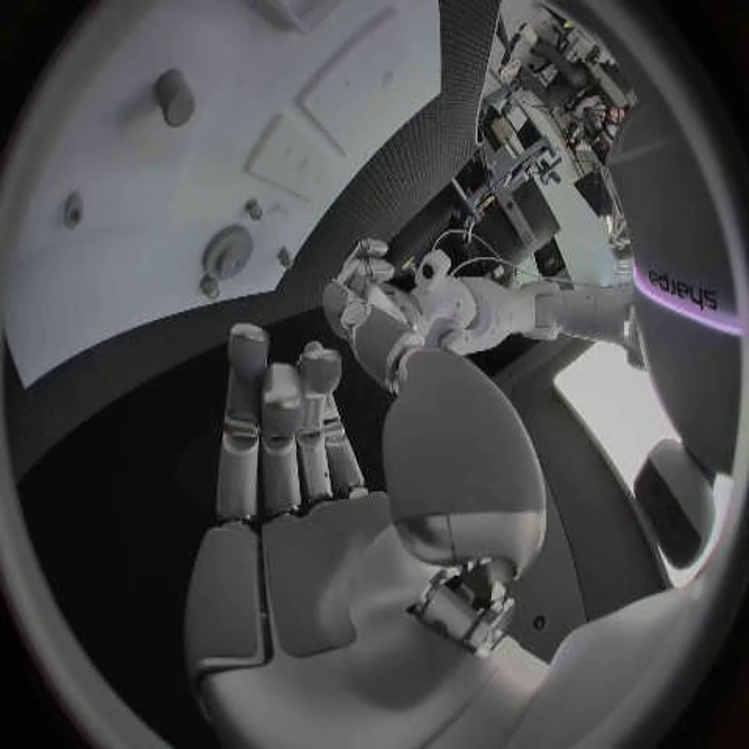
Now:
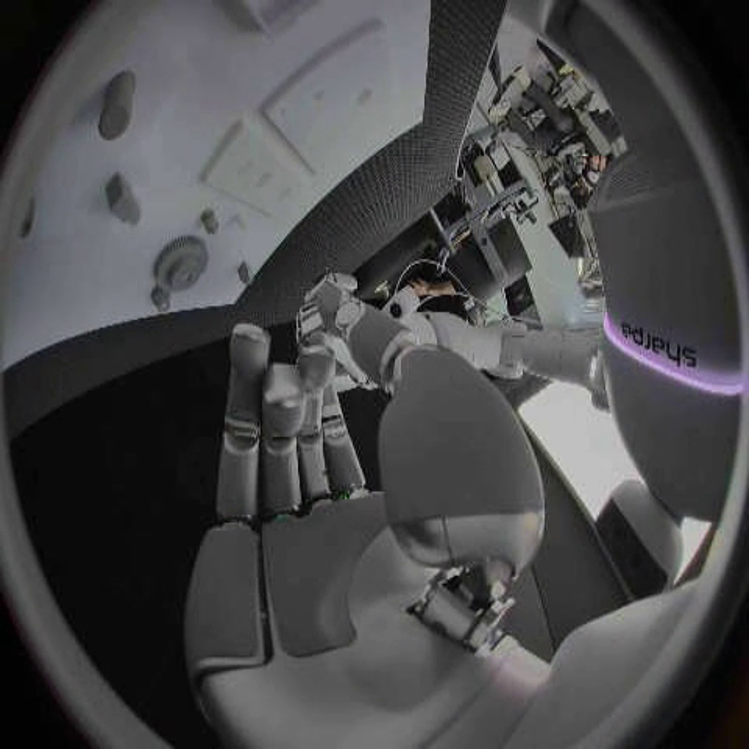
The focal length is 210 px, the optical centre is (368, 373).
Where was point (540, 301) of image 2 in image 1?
[571, 263]
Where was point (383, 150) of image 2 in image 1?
[405, 126]
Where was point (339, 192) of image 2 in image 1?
[368, 171]
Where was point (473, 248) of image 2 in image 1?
[498, 214]
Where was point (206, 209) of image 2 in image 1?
[250, 199]
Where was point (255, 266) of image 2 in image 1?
[294, 249]
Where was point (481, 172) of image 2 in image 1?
[499, 135]
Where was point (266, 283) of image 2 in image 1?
[304, 265]
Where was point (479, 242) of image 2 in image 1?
[505, 207]
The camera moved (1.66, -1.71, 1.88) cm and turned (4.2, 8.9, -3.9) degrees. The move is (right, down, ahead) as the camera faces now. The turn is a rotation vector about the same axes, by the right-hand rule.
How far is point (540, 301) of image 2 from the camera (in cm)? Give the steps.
Match in image 1: (571, 263)
Lens distortion: too large to triangulate
Depth ≈ 250.6 cm
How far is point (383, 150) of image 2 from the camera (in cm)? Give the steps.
Match in image 1: (405, 126)
Lens distortion: too large to triangulate
Depth ≈ 23.3 cm
